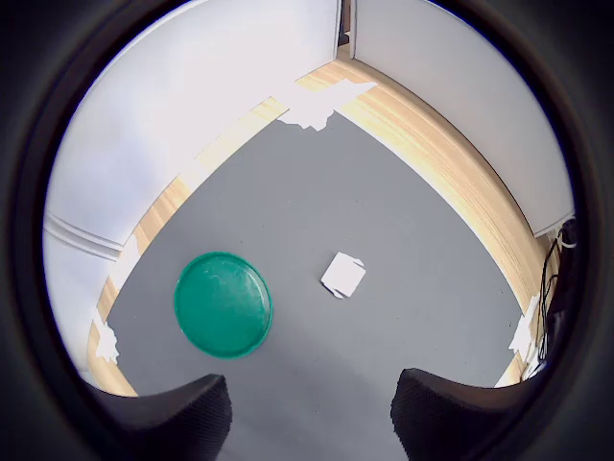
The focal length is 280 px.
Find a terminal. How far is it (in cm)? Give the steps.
Pixel: (342, 276)
Edges: (332, 293), (354, 258)
Apparent span = sqrt((354 - 332)**2 + (293 - 258)**2) = 41 px
Real span ~ 3.0 cm
Depth = focal length * real span / apparent span = 280 * 3.0 / 41 = 20.5 cm
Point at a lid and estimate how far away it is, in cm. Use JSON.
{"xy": [223, 304], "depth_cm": 19.9}
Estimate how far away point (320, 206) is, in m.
0.218
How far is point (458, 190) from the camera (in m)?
0.220
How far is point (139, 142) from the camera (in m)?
0.156
